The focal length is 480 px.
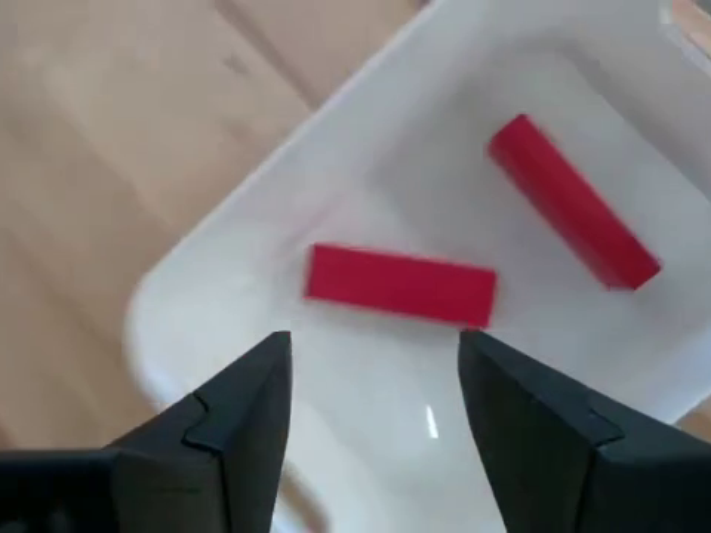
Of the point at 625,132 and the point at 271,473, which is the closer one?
the point at 271,473

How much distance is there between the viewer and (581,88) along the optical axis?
20.0 cm

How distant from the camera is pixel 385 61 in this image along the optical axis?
21.1cm

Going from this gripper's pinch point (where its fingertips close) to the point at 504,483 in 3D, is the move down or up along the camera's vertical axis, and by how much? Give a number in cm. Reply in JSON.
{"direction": "down", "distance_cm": 1.9}

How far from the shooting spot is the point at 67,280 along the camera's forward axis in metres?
0.229

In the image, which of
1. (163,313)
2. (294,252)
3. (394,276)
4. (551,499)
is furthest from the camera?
(294,252)

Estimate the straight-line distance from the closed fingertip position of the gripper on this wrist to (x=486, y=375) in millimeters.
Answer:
27

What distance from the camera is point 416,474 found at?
20.8 cm

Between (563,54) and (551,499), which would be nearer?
(551,499)

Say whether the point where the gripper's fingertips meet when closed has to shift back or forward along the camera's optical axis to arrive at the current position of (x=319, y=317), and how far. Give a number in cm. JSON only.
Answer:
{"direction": "forward", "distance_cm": 10.4}

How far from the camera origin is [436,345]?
20.7cm

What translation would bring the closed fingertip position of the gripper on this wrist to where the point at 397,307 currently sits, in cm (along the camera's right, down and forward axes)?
(1.1, -0.2, 8.8)

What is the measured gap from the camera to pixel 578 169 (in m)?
0.200

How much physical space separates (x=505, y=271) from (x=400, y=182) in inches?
2.30

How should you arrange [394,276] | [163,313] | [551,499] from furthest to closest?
[394,276] > [163,313] > [551,499]

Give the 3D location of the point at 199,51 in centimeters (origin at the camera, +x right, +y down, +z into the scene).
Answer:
(-7.4, -10.2, 22.3)

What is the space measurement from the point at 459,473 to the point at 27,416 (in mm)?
210

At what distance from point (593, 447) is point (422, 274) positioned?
13.5cm

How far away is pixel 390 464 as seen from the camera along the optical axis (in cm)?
20.9

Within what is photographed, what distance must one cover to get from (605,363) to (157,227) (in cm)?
20.6

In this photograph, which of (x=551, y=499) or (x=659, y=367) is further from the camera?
(x=659, y=367)

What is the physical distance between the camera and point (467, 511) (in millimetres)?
205

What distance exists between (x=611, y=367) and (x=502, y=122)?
0.111 meters

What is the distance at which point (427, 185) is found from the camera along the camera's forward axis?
209 millimetres

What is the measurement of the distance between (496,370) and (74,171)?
0.228m

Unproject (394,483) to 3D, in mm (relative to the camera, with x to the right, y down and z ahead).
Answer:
(17, 95, 209)

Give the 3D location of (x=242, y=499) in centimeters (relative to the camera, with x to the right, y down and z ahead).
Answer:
(-1.6, 3.3, 6.7)
